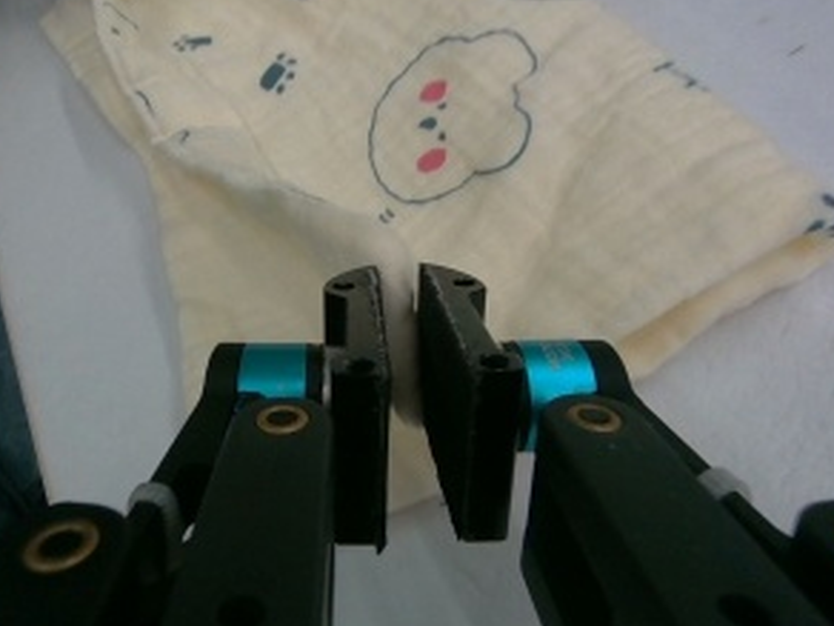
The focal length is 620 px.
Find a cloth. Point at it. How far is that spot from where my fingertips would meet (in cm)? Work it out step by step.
Where the fingertips would meet: pixel (382, 344), depth ≈ 11.2 cm
Cloth: pixel (469, 138), depth ≈ 17.2 cm
Ahead = object depth - fingertip depth = 17.2 - 11.2 = 6.0 cm
Right of the fingertips ≈ 2.9 cm
Down from the fingertips ≈ -5.3 cm
Total distance = sqrt(ahead^2 + right^2 + down^2) = sqrt(6.0^2 + 2.9^2 + (-5.3)^2) = 8.5 cm
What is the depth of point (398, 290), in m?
0.12
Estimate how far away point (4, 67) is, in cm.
28.5
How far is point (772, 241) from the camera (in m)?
0.13
